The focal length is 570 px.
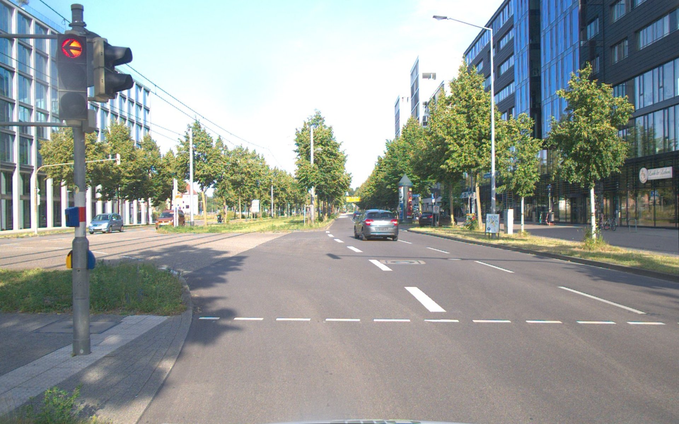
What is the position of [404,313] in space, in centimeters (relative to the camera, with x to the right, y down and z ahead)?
(90, 150, 859)

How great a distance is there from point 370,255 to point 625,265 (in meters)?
7.73

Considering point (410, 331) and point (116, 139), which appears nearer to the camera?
point (410, 331)

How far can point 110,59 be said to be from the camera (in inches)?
231

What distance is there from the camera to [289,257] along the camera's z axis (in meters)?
18.2

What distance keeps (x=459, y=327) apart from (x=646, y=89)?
43.0m

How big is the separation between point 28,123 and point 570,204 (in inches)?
2154

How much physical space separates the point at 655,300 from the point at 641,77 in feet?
129

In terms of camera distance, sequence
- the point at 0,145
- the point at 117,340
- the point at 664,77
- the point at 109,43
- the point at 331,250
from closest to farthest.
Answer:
the point at 109,43 < the point at 117,340 < the point at 331,250 < the point at 664,77 < the point at 0,145

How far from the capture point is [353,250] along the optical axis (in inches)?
832

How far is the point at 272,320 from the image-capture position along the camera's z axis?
792 centimetres

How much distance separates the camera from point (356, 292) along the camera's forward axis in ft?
34.2

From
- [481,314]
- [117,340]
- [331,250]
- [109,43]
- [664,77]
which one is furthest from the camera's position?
[664,77]

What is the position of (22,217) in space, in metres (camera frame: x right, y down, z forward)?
(-41.25, 1.04, 73.05)

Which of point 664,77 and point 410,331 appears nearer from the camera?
point 410,331

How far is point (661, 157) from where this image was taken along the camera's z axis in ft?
129

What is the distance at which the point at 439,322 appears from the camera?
25.4ft

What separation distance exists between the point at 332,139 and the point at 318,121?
2429 mm

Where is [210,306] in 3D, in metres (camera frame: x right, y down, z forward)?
(-2.13, 1.48, 9.03)

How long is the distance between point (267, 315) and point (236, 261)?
865 centimetres

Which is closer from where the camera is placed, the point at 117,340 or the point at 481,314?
the point at 117,340

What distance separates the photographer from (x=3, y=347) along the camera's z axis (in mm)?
6145

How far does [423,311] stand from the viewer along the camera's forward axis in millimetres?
8712
